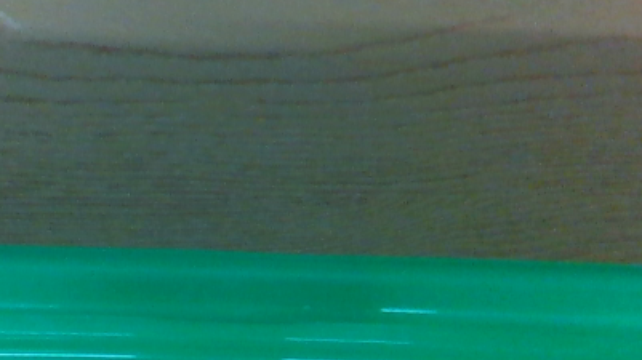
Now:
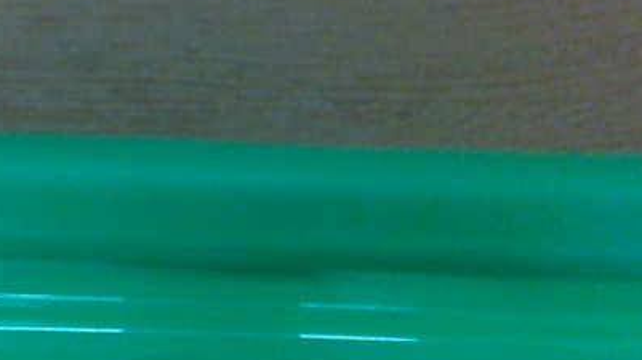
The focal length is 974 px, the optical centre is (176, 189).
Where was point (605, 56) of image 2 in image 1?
[505, 159]
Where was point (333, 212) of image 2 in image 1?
[300, 293]
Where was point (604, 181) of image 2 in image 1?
[442, 276]
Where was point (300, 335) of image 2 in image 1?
[289, 359]
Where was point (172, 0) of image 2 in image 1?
[196, 121]
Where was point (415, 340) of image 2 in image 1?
out of view
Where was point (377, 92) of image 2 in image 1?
[342, 185]
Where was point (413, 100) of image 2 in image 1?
[369, 190]
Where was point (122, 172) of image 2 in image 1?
[189, 272]
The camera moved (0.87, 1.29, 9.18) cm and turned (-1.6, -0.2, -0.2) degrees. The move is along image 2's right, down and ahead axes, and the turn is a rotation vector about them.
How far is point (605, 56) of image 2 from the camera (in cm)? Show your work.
Same point in image 1: (505, 159)
Lens distortion: small
Corrected for the turn = (505, 159) rotated by (1.6, 0.2, 0.2) degrees = (509, 133)
Parallax in x = 509 − 605 = -96 px
Pixels from centre = 509 − 176 = 333 px
Depth = (focal length × move right − pixels from centre × move ahead) / parallax = (974 × 0.87 − 333 × 9.18) / (-96) = (847.38 − 3056.94) / (-96) = -2209.56 / (-96) = 23.0 cm
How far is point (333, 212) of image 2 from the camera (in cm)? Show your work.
Same point in image 1: (300, 293)
Lens distortion: small
Corrected for the turn = (300, 293) rotated by (1.6, 0.2, 0.2) degrees = (303, 266)
Parallax in y = 266 − 212 = 54 px
Pixels from centre = 266 − 189 = 77 px
Depth = (focal length × move down − pixels from centre × move ahead) / parallax = (974 × 1.29 − 77 × 9.18) / 54 = (1256.46 − 706.86) / 54 = 549.6 / 54 = 10.2 cm
